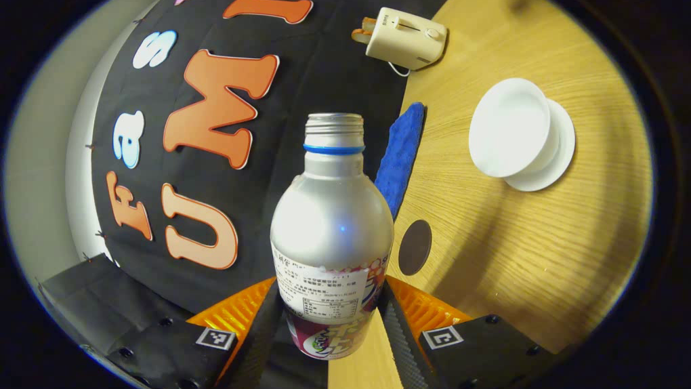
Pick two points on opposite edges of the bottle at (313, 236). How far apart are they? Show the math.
Physical size ~ 5.7 cm
Endpoints: (270, 236), (393, 236)
Size in the image = 393 - 270 = 123 px
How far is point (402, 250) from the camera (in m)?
0.310
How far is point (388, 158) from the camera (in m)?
0.454
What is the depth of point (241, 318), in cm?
8.4
